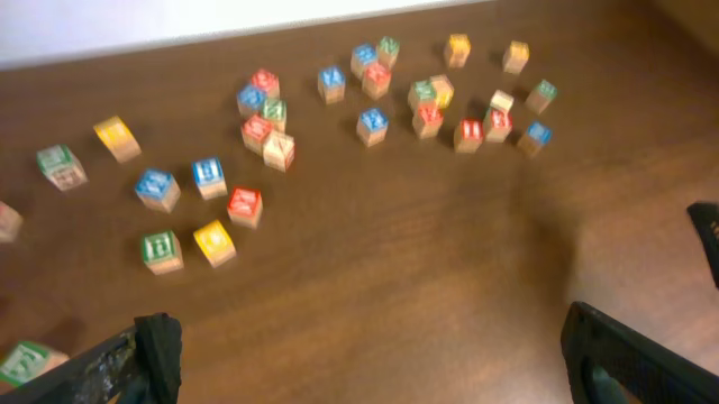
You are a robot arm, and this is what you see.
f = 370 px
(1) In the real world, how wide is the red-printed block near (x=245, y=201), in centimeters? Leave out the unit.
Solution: 3
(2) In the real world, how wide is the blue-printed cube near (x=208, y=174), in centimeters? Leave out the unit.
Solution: 3
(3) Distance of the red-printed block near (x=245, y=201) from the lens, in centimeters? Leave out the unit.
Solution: 42
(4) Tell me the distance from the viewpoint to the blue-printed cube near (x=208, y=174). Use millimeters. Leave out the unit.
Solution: 426
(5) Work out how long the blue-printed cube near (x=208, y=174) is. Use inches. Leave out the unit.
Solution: 2
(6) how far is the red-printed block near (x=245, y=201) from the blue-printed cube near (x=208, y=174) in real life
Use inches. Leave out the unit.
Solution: 2
